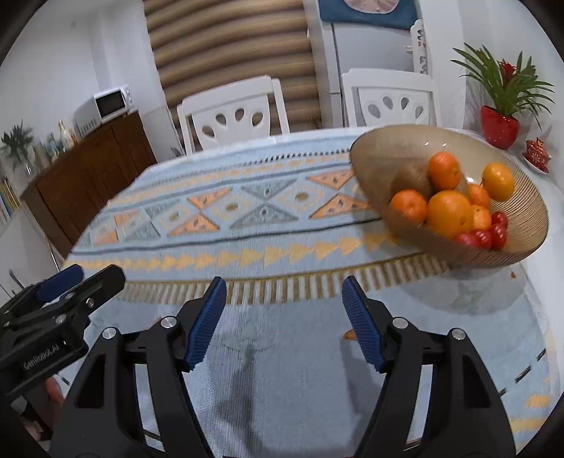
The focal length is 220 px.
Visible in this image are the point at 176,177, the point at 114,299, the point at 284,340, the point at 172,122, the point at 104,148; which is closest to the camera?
the point at 284,340

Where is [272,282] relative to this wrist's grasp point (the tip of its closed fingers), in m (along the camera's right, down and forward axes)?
(-0.010, 0.017, 0.076)

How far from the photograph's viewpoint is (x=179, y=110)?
62.7 centimetres

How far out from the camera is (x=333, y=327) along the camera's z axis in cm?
16.0

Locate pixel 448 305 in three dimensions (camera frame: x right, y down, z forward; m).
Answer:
(0.149, 0.071, 0.143)

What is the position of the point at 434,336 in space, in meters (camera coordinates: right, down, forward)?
(0.063, 0.046, 0.065)

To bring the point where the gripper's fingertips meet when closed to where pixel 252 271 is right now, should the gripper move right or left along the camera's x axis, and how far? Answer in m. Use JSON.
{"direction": "left", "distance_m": 0.031}

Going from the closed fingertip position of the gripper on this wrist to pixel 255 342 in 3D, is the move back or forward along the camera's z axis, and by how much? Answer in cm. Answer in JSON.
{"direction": "forward", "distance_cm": 3.2}

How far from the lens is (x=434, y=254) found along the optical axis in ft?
0.486

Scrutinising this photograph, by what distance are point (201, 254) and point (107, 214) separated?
33.8 centimetres

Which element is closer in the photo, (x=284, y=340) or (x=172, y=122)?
(x=284, y=340)

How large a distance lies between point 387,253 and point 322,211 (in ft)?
0.328

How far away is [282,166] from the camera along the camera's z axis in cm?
36.5

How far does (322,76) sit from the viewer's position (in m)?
1.088

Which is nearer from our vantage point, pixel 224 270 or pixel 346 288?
pixel 346 288

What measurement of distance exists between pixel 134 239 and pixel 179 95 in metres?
1.760

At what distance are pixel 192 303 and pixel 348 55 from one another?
3.958 feet

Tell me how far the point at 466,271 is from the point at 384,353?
0.601 ft

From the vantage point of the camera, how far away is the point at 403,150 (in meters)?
0.285

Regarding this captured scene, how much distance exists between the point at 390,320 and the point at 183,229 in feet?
0.939

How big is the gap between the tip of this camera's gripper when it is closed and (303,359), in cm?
7.0

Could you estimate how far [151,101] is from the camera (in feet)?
4.775

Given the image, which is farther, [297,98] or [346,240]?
[297,98]

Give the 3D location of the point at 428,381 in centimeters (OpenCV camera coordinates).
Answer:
(10.9, 11.6, 10.3)

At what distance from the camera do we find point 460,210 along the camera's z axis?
0.158m

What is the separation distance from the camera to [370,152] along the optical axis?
269mm

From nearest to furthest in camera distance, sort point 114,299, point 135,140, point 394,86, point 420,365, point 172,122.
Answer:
1. point 420,365
2. point 114,299
3. point 394,86
4. point 135,140
5. point 172,122
